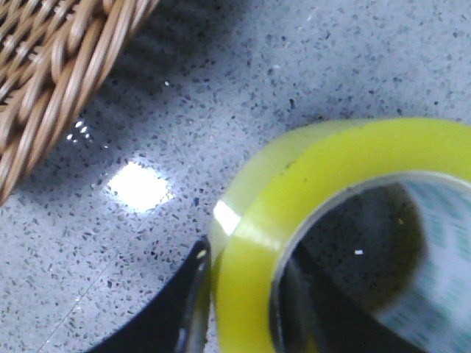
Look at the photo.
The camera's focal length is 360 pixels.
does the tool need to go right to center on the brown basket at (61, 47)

No

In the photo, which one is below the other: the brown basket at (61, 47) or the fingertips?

The fingertips

